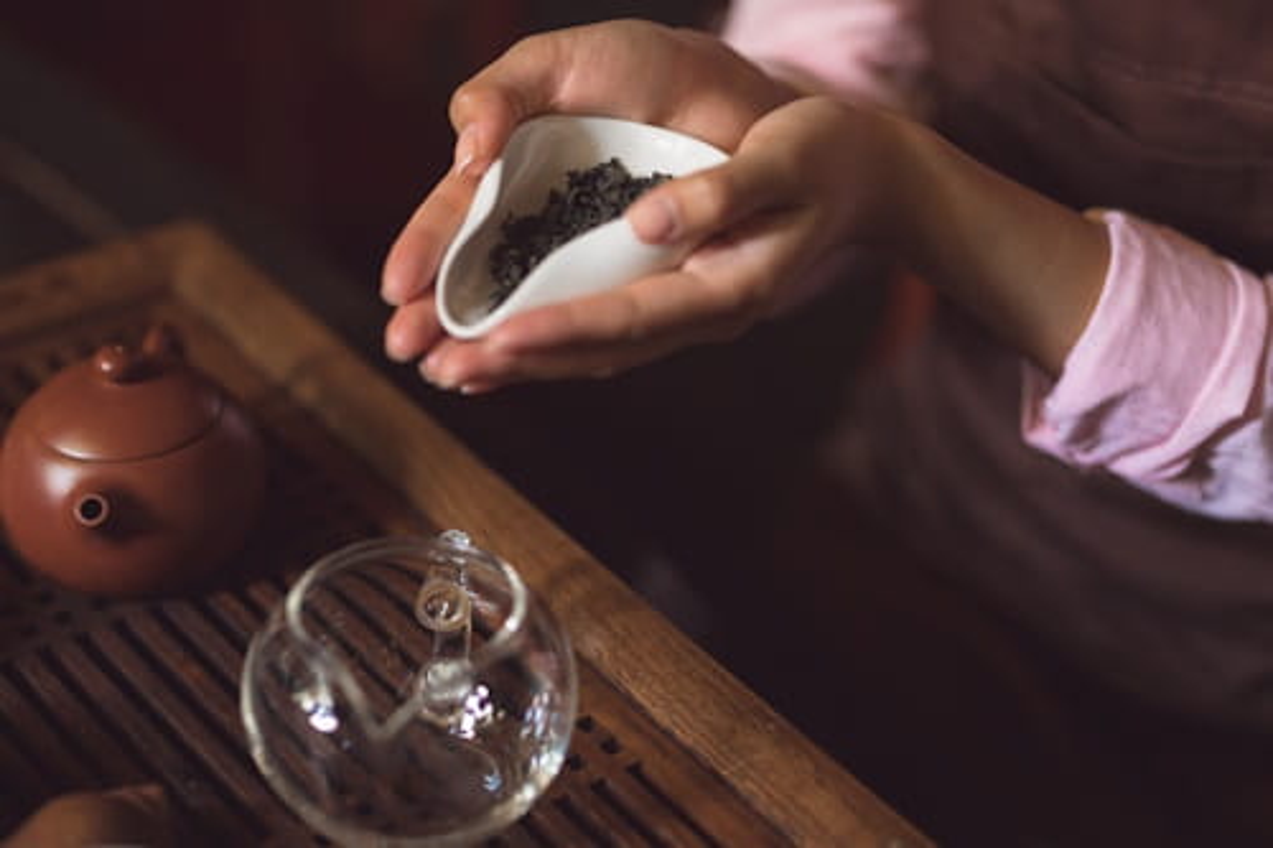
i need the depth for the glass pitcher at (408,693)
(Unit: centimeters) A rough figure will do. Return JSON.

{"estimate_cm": 61}

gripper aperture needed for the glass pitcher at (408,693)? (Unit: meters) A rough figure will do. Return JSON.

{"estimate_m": 0.09}

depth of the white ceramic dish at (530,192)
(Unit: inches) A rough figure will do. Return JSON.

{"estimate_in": 25}

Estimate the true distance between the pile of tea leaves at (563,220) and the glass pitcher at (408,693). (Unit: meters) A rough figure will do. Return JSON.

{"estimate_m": 0.15}

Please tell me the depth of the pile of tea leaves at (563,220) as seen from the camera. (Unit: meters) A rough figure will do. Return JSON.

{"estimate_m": 0.63}

